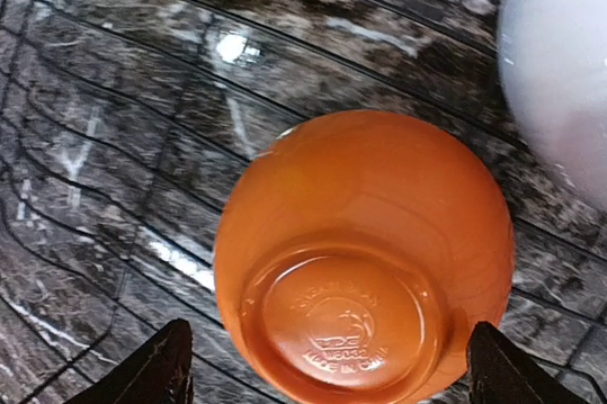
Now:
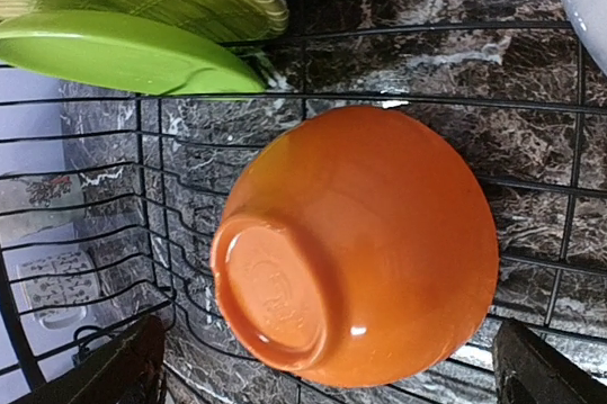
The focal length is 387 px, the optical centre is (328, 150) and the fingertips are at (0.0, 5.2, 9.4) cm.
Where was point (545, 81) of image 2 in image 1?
[443, 87]
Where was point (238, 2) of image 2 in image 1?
out of view
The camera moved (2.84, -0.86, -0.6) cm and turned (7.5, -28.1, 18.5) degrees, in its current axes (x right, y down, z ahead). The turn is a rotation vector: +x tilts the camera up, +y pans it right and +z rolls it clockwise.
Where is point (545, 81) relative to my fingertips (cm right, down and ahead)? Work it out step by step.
In image 1: (443, 87)
Lens distortion: too large to triangulate
Depth ~ 12.7 cm
Right of the camera ~ 8.1 cm
Down from the camera ~ -2.6 cm
From the fingertips = (right, down, depth) - fingertips = (8.1, -2.6, 12.7) - (0.0, 5.2, 9.4) = (8.1, -7.8, 3.3) cm
Between the fingers? no
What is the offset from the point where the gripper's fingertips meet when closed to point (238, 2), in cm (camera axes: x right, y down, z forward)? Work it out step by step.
In image 1: out of view, so can't triangulate
Depth ~ 15.5 cm
Right of the camera ~ -3.9 cm
Down from the camera ~ -6.3 cm
From the fingertips = (right, down, depth) - fingertips = (-3.9, -6.3, 15.5) - (0.0, 5.2, 9.4) = (-3.9, -11.5, 6.1) cm
Between the fingers? no
